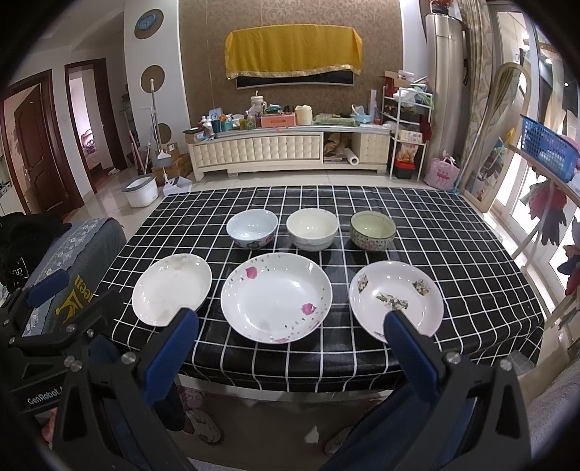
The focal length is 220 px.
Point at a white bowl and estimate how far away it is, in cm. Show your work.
Position in the image: (276, 298)
Edges: (220, 298), (332, 298)
Size in the image = 332 - 220 = 112 px
Real size ≈ 18.3 cm
Depth = focal length · real size / size in the image = 220 · 18.3 / 112 = 35.9 cm
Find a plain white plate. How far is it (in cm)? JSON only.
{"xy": [178, 282], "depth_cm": 41.1}
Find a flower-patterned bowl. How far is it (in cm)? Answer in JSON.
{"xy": [381, 231], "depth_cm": 48.2}
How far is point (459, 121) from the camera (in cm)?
129.3
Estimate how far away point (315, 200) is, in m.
0.634
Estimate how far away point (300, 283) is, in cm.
39.7
